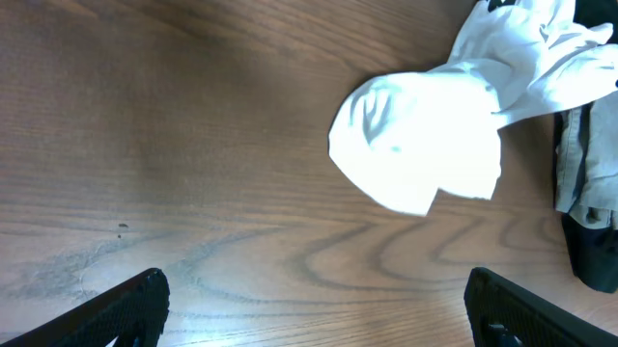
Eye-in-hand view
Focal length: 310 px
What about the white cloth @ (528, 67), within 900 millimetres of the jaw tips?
Yes
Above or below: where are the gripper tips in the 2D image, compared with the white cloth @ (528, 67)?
Below
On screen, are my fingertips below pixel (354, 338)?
No
